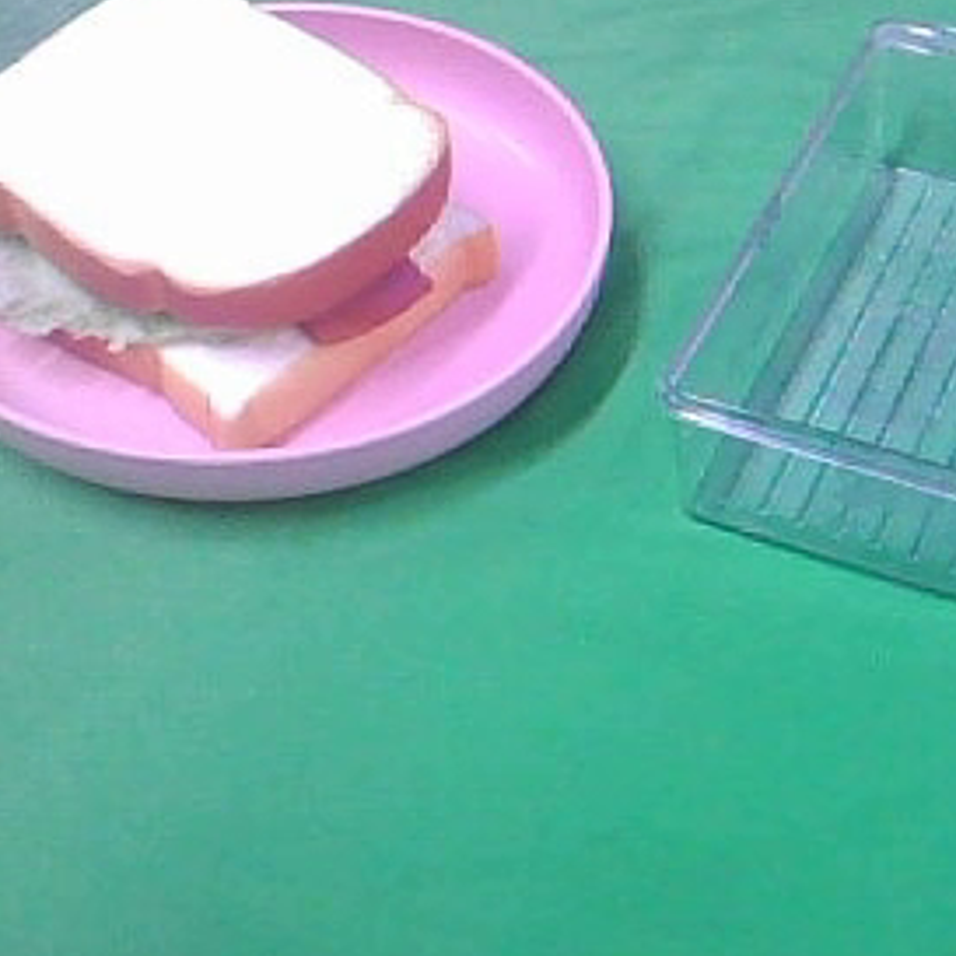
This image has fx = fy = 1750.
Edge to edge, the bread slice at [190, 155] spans 0.125 m.
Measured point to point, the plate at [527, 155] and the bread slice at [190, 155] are 0.110 m apart.
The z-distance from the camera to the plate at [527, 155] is 0.548 m.
